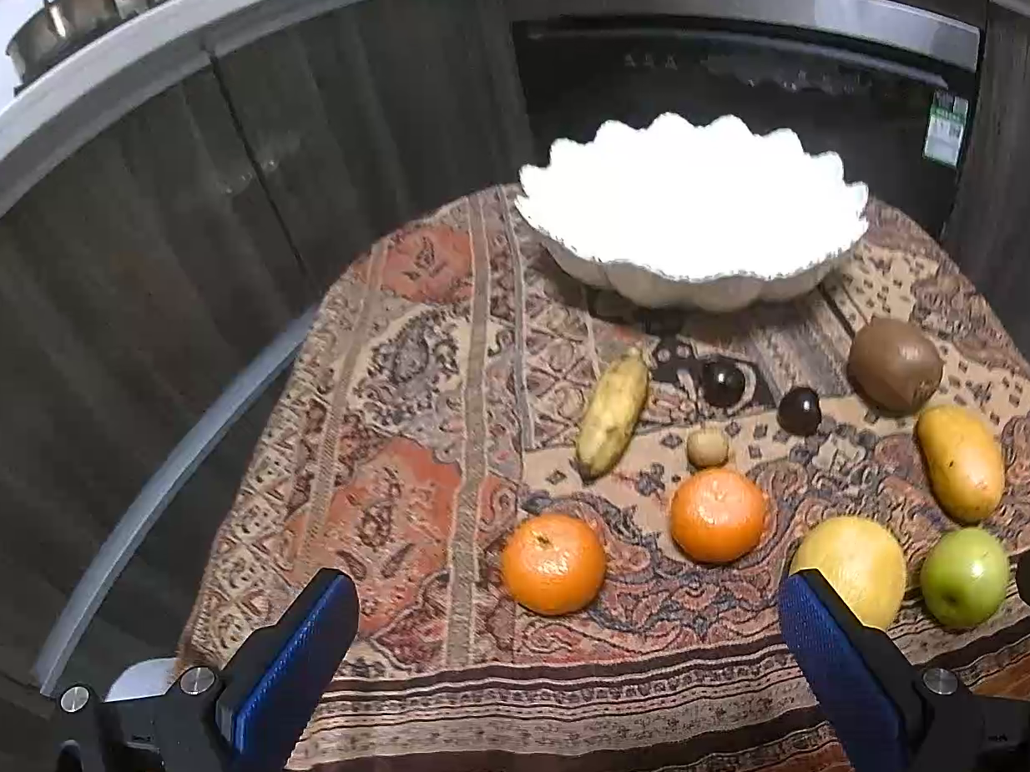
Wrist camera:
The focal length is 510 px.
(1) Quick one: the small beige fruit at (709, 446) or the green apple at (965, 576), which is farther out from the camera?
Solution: It would be the small beige fruit.
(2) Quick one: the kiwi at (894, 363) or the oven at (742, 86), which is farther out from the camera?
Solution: It would be the oven.
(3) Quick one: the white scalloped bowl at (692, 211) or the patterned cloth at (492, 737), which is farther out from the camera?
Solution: It would be the white scalloped bowl.
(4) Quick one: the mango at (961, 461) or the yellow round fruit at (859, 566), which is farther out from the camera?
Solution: It would be the mango.
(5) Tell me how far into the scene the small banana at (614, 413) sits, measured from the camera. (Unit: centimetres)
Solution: It's about 28.4 centimetres away.
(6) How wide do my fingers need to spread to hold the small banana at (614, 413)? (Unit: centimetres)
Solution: Around 3.1 centimetres, I'd say.
